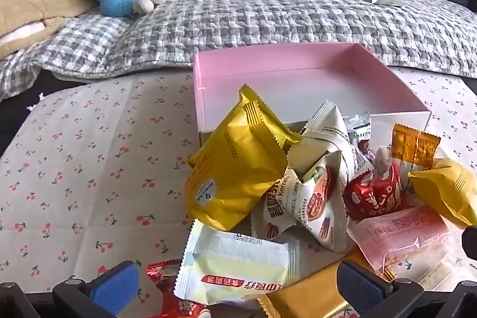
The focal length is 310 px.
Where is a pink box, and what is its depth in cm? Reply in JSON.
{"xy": [293, 78], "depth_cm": 41.5}
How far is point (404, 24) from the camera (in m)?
0.432
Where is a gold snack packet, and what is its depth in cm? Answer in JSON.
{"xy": [241, 159], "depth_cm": 19.4}
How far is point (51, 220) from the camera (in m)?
0.274
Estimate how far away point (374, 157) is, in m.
0.290
